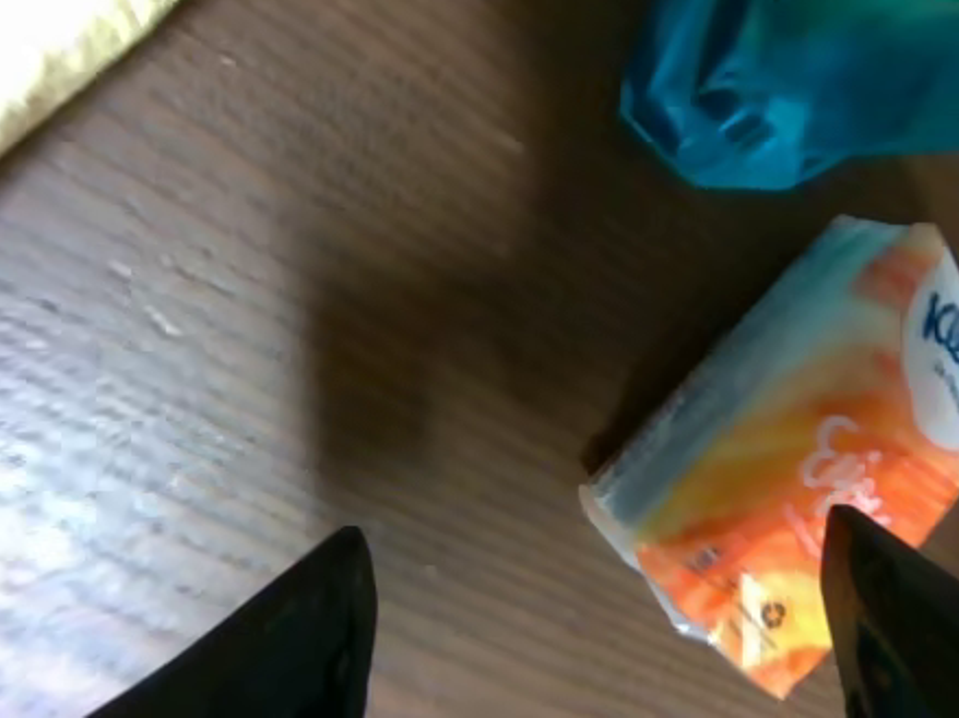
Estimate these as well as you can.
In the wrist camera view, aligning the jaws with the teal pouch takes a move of 3.4 centimeters to the right and 6.8 centimeters up.
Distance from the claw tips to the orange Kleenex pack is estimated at 4.9 centimeters.
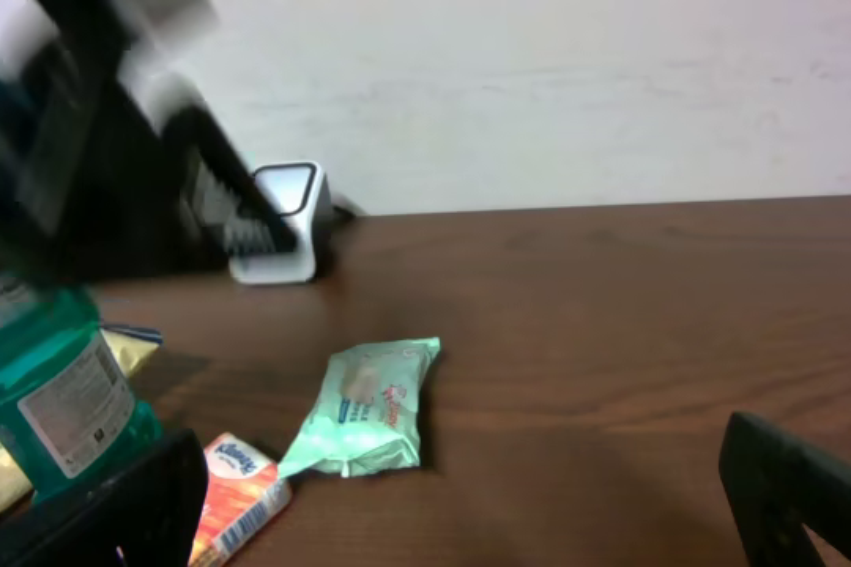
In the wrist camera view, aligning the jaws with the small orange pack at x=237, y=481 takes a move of 11.5 centimeters to the left and 13.8 centimeters down.
